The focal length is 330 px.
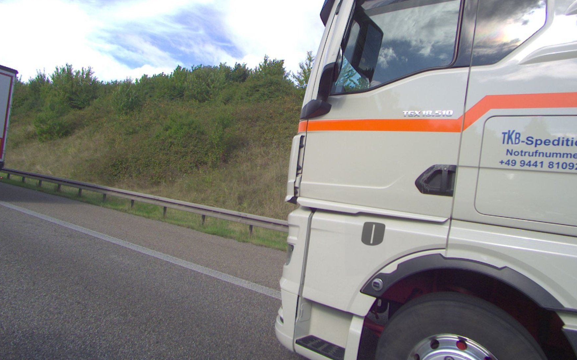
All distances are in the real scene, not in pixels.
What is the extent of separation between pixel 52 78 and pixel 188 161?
4731 centimetres

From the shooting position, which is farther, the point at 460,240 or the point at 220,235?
the point at 220,235

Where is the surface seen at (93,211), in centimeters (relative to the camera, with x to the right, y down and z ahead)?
(-661, 103, 1100)

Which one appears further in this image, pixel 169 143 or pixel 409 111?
pixel 169 143

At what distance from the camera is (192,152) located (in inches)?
774

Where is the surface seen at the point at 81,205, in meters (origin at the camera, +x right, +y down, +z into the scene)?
(-7.74, 0.93, 12.15)

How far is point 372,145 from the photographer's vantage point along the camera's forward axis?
233cm

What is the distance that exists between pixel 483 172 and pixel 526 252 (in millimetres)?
482

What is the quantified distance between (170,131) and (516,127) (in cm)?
2148

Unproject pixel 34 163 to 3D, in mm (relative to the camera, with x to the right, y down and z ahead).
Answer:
(-20180, -1248, 25878)

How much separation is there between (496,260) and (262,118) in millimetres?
23117

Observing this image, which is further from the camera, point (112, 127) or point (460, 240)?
point (112, 127)

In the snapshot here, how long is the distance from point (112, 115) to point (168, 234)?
30.2 meters

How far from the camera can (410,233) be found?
2.12m

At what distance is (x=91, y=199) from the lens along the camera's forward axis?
1465 cm

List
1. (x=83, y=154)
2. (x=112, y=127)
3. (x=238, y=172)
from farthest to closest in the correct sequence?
(x=112, y=127) → (x=83, y=154) → (x=238, y=172)

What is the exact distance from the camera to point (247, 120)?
24.2 meters

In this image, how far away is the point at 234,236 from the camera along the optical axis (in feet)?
32.1

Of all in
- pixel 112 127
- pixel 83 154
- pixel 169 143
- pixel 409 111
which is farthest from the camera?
pixel 112 127

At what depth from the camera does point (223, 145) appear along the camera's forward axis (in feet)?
65.3

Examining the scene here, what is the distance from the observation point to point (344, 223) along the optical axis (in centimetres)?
235

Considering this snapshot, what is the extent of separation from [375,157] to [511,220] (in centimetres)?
88

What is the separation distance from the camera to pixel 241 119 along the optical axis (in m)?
24.1
